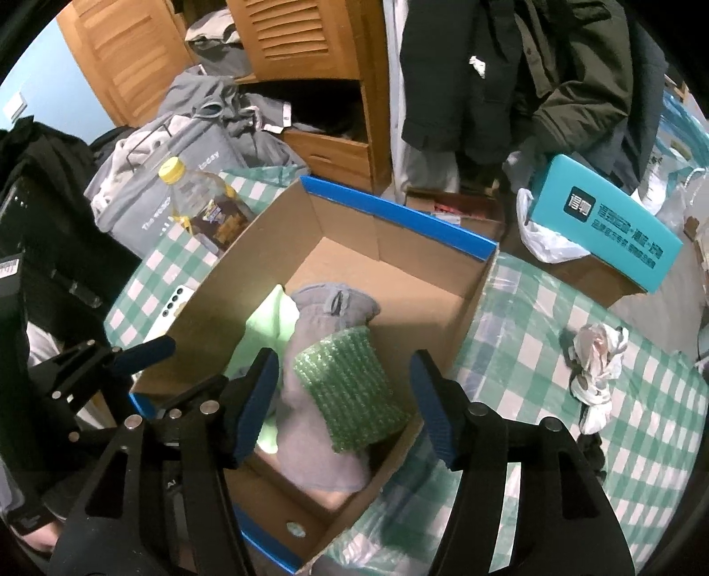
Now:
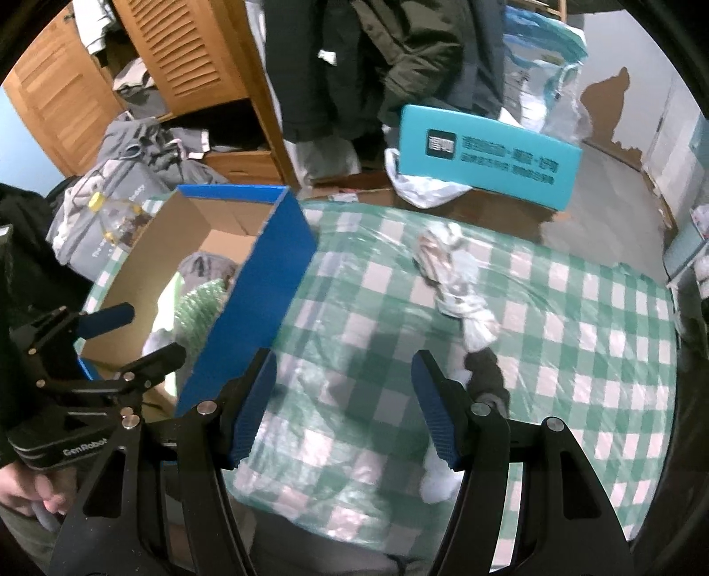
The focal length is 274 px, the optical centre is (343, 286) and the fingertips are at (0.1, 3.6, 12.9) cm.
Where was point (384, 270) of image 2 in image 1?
[536, 345]
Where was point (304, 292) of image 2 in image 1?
[462, 357]
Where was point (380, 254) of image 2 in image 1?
[535, 326]
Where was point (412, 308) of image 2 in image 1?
[552, 388]
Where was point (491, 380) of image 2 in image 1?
[598, 464]
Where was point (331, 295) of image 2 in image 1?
[492, 368]
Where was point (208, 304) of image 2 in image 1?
[354, 364]
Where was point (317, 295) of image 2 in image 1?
[474, 363]
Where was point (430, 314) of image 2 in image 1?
[563, 395]
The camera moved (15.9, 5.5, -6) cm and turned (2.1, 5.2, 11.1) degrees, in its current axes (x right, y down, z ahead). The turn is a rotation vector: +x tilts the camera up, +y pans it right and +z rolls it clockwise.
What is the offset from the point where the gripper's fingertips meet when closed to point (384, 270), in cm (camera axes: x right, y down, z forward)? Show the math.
Same point in image 1: (536, 345)
Lens distortion: too large to triangulate
Depth ≈ 33.0 cm
Right of the camera = (x − centre x) × depth ÷ focal length = (384 − 343) × 33.0 ÷ 274 = 4.9 cm
Down from the camera = (y − centre y) × depth ÷ focal length = (270 − 286) × 33.0 ÷ 274 = -1.9 cm
Offset = (right, down, depth) − fingertips = (4.9, -1.9, 33.0) − (0.1, 3.6, 12.9) = (4.8, -5.5, 20.1) cm
Between the fingers? no
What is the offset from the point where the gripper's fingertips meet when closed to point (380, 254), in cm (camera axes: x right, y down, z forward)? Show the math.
Same point in image 1: (535, 326)
Lens distortion: too large to triangulate
Depth ≈ 33.8 cm
Right of the camera = (x − centre x) × depth ÷ focal length = (380 − 343) × 33.8 ÷ 274 = 4.6 cm
Down from the camera = (y − centre y) × depth ÷ focal length = (254 − 286) × 33.8 ÷ 274 = -3.9 cm
Offset = (right, down, depth) − fingertips = (4.6, -3.9, 33.8) − (0.1, 3.6, 12.9) = (4.5, -7.5, 20.9) cm
Between the fingers? no
